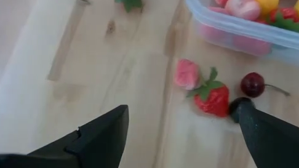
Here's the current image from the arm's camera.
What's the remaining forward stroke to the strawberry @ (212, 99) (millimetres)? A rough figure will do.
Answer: 60 mm
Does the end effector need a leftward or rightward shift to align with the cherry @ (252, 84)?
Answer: right
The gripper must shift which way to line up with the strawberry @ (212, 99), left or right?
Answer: right
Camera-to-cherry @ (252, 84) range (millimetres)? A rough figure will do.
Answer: 183 mm
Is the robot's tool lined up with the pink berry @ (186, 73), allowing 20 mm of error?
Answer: yes
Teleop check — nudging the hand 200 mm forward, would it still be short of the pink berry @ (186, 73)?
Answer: no
